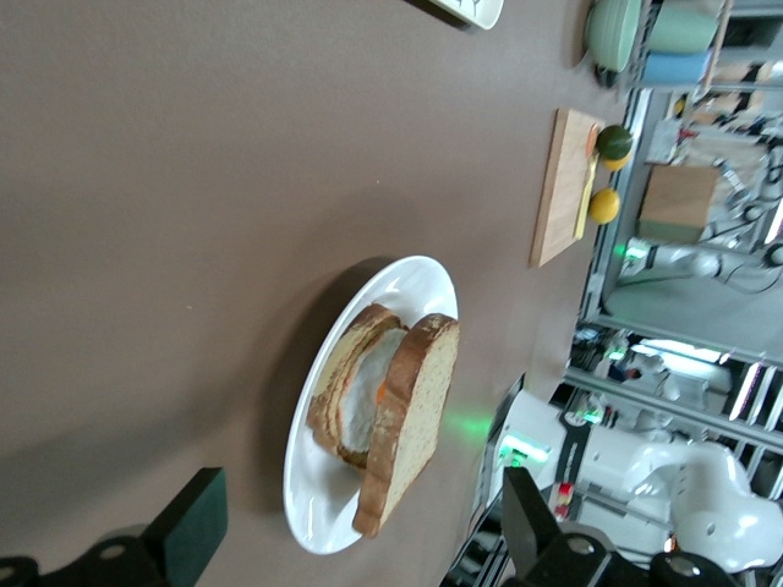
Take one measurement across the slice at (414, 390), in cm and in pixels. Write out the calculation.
Real size ≈ 14.3 cm
Opposite edges: (386, 520), (431, 314)
Size in pixels = √((431 − 386)² + (520 − 314)²) = 211 px
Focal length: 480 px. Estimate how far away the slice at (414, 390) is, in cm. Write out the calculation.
Distance = focal length × real size / size in pixels = 480 × 14.3 / 211 = 32.5 cm
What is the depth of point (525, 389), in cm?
98.6
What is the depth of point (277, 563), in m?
0.335
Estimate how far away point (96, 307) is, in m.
0.181
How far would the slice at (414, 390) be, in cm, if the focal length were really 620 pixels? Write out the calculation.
Distance = focal length × real size / size in pixels = 620 × 14.3 / 211 = 42.0 cm
